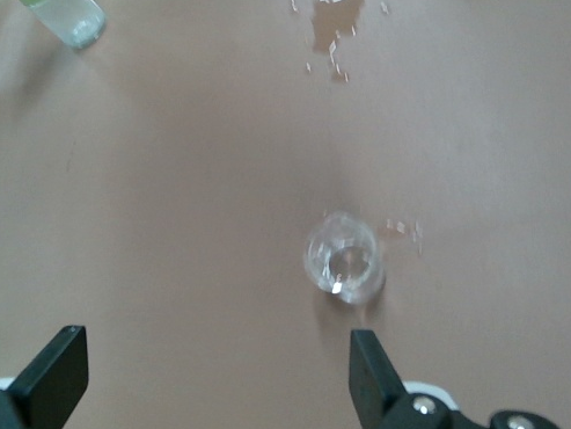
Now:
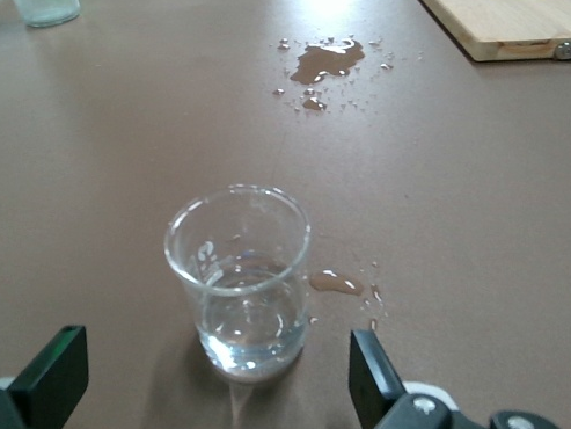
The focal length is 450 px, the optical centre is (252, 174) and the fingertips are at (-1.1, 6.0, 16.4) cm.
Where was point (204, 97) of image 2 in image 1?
[254, 93]
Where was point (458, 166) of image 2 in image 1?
[459, 109]
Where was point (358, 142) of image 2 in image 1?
[382, 105]
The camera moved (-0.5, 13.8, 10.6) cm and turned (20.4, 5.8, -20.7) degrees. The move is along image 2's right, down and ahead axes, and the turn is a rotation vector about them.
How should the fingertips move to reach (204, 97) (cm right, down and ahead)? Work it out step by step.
In image 1: (254, 93)
Lens distortion: small
With the camera's turn undone = (254, 93) rotated by (-20.4, -5.8, 20.7) degrees = (208, 249)
Parallax in y = 249 - 97 = 152 px
Pixels from centre = 249 - 174 = 75 px
Depth = (focal length × move down - pixels from centre × move ahead) / parallax = (450 × 13.8 - 75 × 10.6) / 152 = (6210 - 795) / 152 = 5415 / 152 = 35.6 cm
Right of the camera = (x - centre x) × depth / focal length = (204 - 252) × 35.6 / 450 = -3.8 cm
Down from the camera = (y - centre y) × depth / focal length = (97 - 174) × 35.6 / 450 = -6.1 cm
Offset = (right, down, depth) - fingertips = (-3.8, -6.1, 35.6) - (-1.1, 6.0, 16.4) = (-2.7, -12.1, 19.2) cm
Between the fingers? no
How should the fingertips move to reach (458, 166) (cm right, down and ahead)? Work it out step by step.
In image 1: (459, 109)
Lens distortion: small
With the camera's turn undone = (459, 109) rotated by (-20.4, -5.8, 20.7) degrees = (394, 337)
Parallax in y = 337 - 166 = 171 px
Pixels from centre = 337 - 174 = 163 px
Depth = (focal length × move down - pixels from centre × move ahead) / parallax = (450 × 13.8 - 163 × 10.6) / 171 = (6210 - 1727.8) / 171 = 4482.2 / 171 = 26.2 cm
Right of the camera = (x - centre x) × depth / focal length = (458 - 252) × 26.2 / 450 = 12.0 cm
Down from the camera = (y - centre y) × depth / focal length = (166 - 174) × 26.2 / 450 = -0.5 cm
Offset = (right, down, depth) - fingertips = (12.0, -0.5, 26.2) - (-1.1, 6.0, 16.4) = (13.1, -6.5, 9.8) cm
Between the fingers? no
